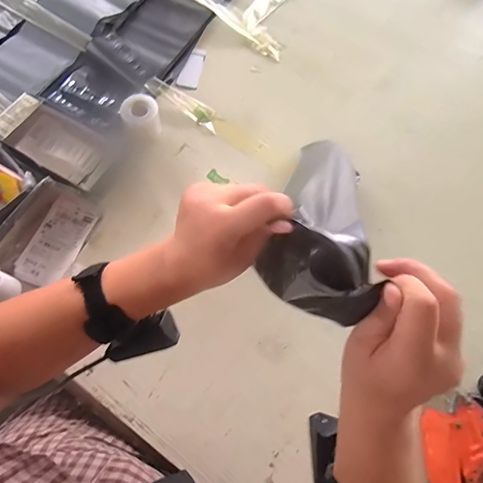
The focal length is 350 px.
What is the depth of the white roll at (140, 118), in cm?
62.6
